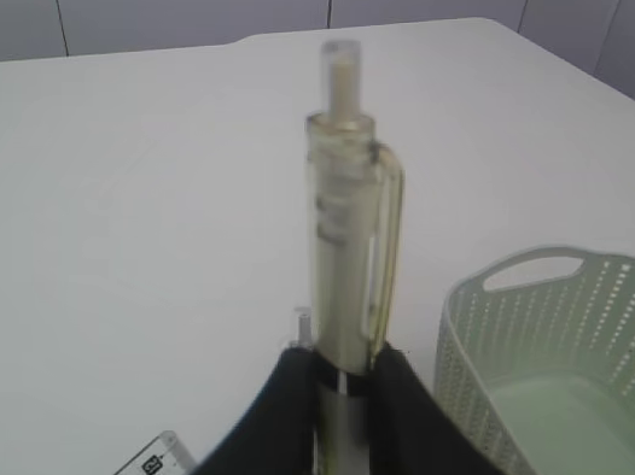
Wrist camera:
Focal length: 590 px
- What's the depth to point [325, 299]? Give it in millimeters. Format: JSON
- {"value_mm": 102}
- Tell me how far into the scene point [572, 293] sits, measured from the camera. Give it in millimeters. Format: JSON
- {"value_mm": 355}
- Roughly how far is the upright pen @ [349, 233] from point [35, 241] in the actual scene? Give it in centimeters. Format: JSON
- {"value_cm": 41.0}
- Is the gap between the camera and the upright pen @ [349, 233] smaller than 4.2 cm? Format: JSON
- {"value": false}
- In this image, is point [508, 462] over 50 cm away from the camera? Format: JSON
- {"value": false}
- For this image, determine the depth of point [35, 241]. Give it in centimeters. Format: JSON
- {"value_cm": 44.5}
